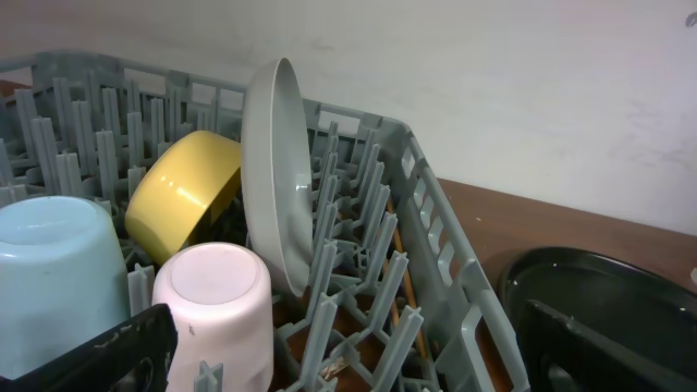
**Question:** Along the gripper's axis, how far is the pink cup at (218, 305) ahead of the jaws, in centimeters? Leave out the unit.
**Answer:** 6

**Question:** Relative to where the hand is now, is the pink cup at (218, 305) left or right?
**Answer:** left

